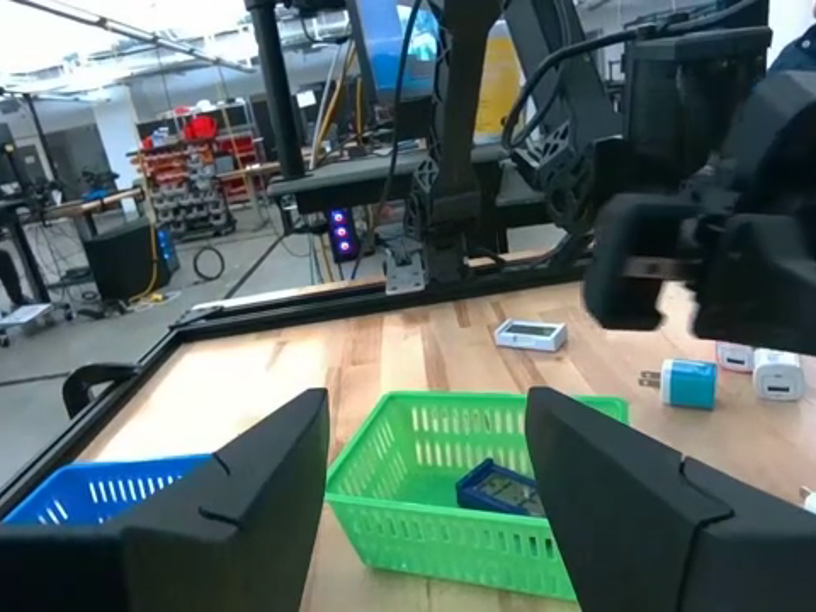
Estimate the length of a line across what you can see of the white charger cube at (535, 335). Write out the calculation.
True span ≈ 6.6 cm
Edge pixels: (495, 333), (564, 338)
Apparent span = √((564 − 495)² + (338 − 333)²) = 69 px
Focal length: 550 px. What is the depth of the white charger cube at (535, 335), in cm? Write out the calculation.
Depth = focal length × true span ÷ apparent span = 550 × 6.6 ÷ 69 = 52.6 cm
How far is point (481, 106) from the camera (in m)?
1.032
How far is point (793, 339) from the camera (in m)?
0.218
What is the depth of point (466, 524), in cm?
25.5
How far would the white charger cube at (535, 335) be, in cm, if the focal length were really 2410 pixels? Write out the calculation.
Depth = focal length × true span ÷ apparent span = 2410 × 6.6 ÷ 69 = 230.5 cm
